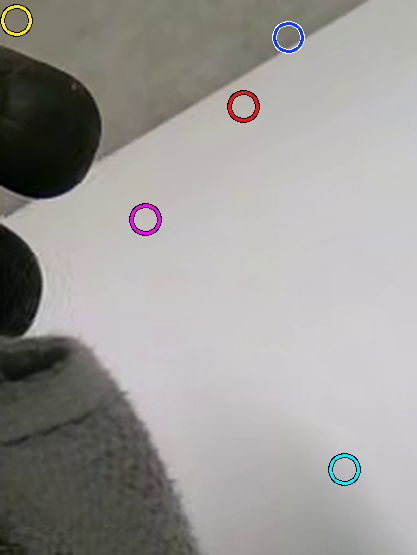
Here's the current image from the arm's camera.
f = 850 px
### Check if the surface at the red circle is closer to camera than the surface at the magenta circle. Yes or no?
no

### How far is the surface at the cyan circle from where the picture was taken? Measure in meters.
I'd estimate 0.265 m.

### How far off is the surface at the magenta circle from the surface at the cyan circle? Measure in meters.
Approximately 0.285 m.

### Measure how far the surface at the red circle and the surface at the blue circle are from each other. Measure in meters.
That's roughly 0.100 m.

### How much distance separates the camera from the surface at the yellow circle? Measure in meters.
0.626 m, roughly.

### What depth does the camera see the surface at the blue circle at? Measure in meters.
Somewhere near 0.679 m.

